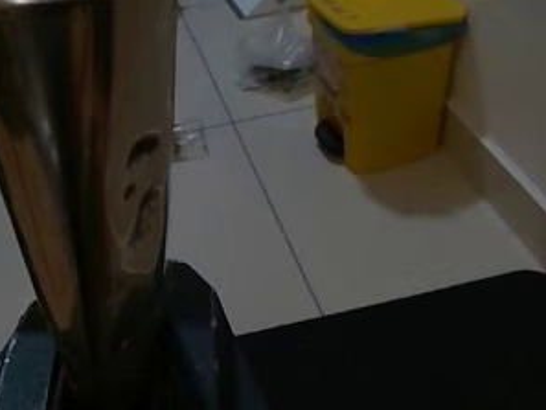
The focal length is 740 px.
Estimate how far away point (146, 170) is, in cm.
6.4
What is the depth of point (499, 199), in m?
1.158
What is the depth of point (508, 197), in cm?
112.9
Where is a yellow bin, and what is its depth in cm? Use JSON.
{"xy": [361, 46], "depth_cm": 112.2}
